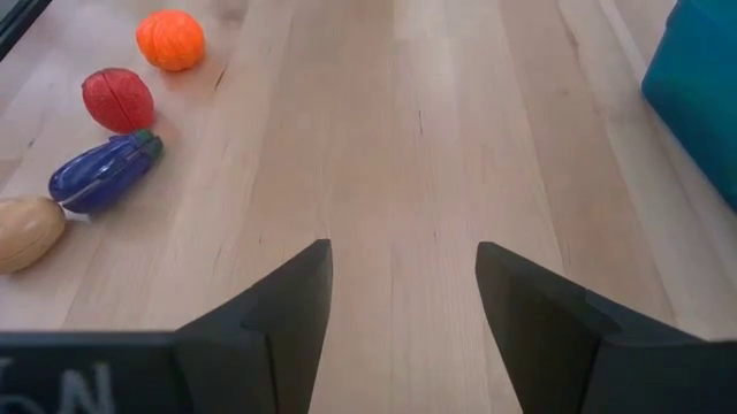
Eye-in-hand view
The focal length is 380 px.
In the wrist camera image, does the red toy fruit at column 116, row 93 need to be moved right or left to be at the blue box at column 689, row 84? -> right
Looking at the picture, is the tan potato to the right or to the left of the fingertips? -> left
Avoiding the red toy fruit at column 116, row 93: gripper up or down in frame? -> down
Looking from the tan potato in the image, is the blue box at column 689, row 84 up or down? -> up
